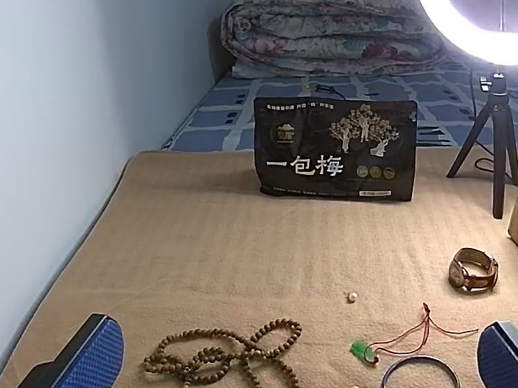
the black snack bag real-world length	9.2 inches
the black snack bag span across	5.7 inches
